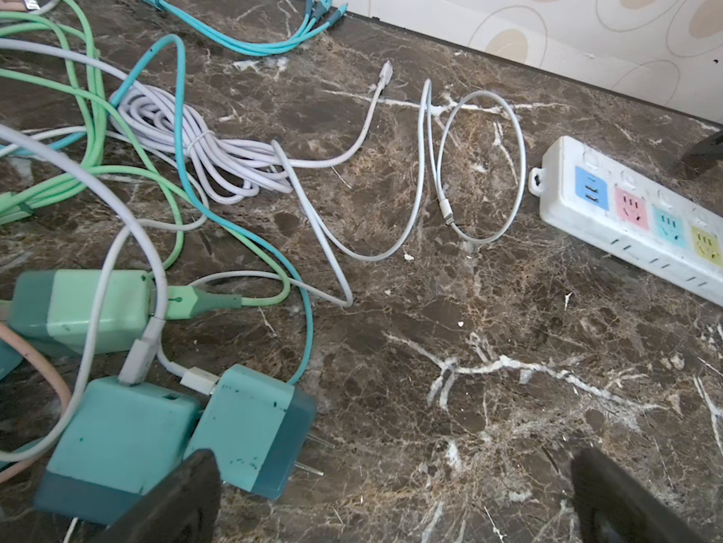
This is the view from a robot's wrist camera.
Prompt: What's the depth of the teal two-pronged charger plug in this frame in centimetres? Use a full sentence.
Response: The z-distance from the camera to the teal two-pronged charger plug is 15.6 cm.

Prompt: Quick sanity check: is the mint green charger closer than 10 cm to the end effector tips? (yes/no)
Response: No.

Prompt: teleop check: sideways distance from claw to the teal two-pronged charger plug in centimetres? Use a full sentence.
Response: The lateral shift required before the jaws line up with the teal two-pronged charger plug is 6.0 cm left.

